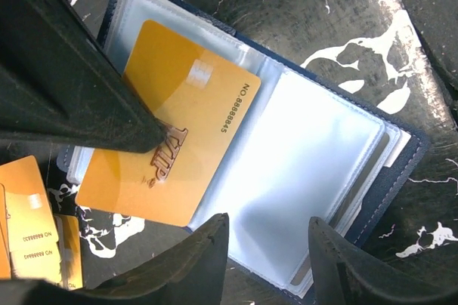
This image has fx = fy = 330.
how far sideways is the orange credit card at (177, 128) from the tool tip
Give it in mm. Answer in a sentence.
Laterally, the orange credit card at (177, 128) lies away from the gripper tips by 39 millimetres to the left.
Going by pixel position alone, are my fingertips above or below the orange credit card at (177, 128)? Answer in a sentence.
In the image, the fingertips are below the orange credit card at (177, 128).
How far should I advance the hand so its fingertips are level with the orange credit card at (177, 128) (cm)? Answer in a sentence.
Along where the gripper points, the separation between its tips and the orange credit card at (177, 128) is 2.7 centimetres.
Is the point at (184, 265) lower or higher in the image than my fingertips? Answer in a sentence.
In the image, the point at (184, 265) appears lower than the fingertips.
